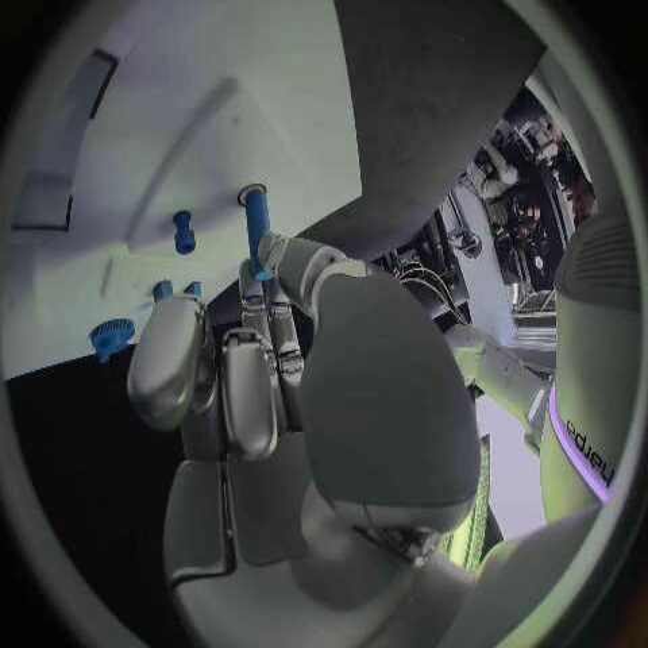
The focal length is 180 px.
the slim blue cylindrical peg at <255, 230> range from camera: 4.1 in
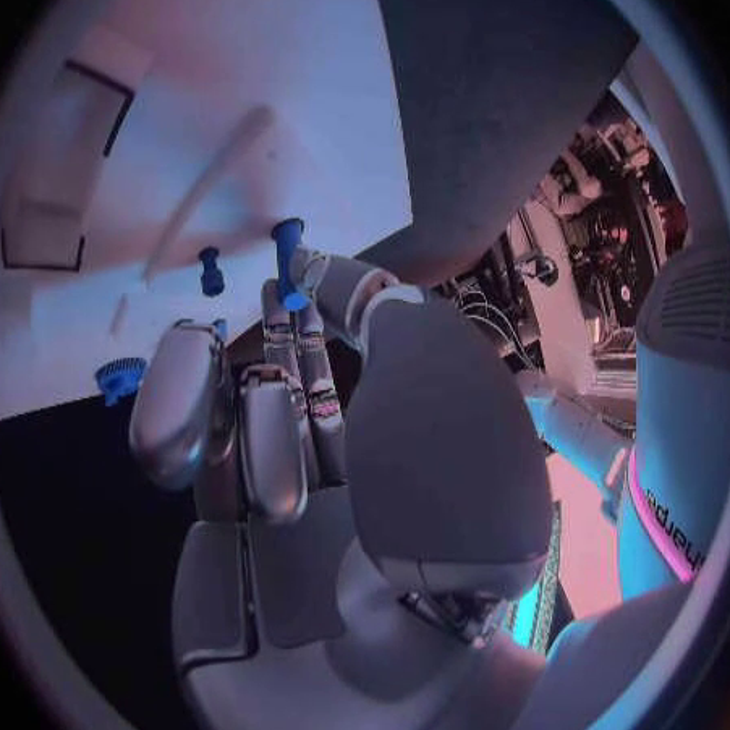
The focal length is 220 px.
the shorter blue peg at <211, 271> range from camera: 3.9 in
